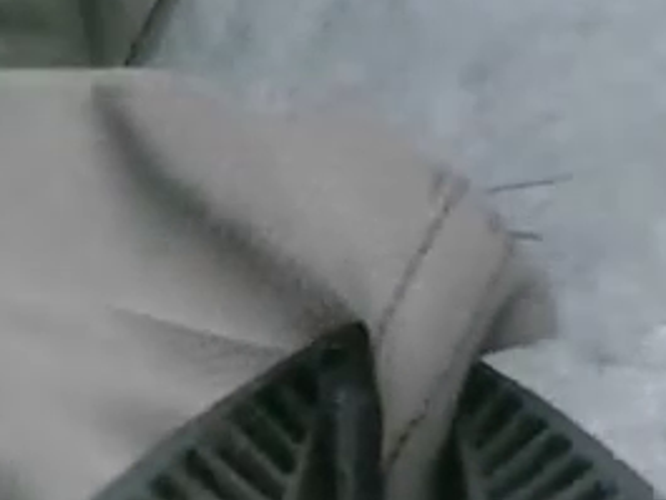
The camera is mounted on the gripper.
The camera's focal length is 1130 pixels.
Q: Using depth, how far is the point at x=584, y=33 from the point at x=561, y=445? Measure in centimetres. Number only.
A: 17.8
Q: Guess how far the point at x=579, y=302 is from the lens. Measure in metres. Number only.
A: 0.268
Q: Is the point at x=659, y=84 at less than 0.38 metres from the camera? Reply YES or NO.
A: YES.
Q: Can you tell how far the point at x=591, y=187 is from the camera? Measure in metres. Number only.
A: 0.264
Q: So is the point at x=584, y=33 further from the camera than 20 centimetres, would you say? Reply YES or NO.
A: YES.
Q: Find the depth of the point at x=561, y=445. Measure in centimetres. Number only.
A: 9.6
